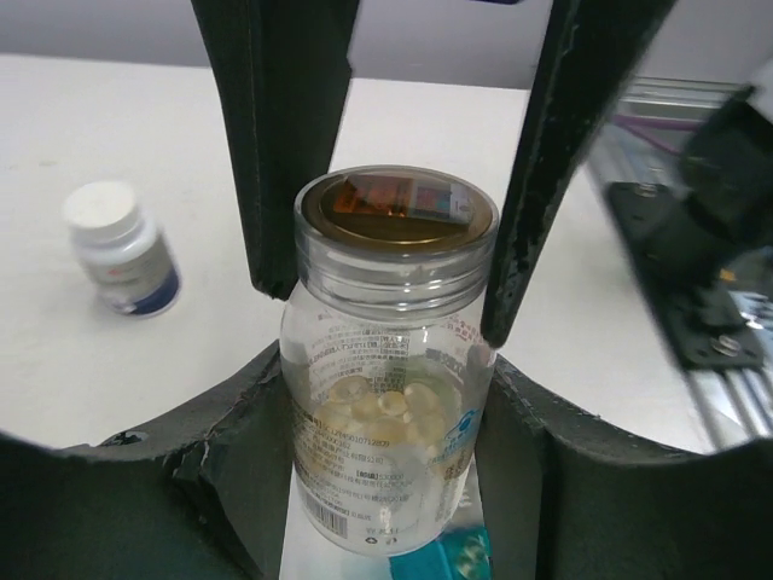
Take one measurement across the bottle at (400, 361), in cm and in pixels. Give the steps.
Actual span ≈ 4.7 cm
Opposite edges: (281, 359), (492, 363)
Span in pixels = √((492 − 281)² + (363 − 359)²) = 211 px
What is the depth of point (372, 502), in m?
0.112
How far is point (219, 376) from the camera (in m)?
0.308
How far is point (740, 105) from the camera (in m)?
0.303
